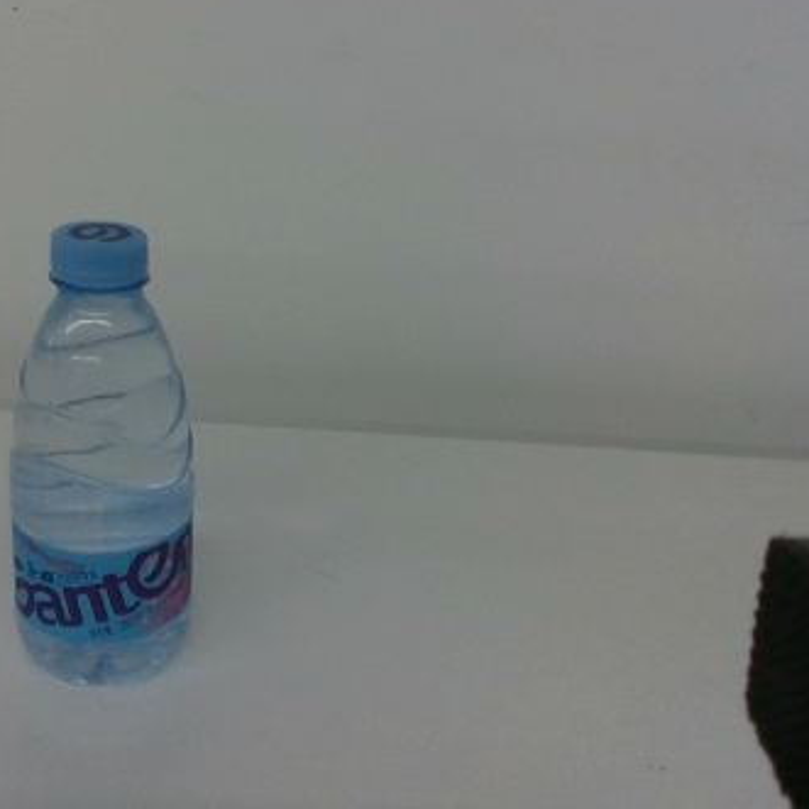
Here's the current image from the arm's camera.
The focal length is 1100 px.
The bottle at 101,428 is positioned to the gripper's left.
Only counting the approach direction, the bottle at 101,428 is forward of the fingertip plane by 0.232 m.
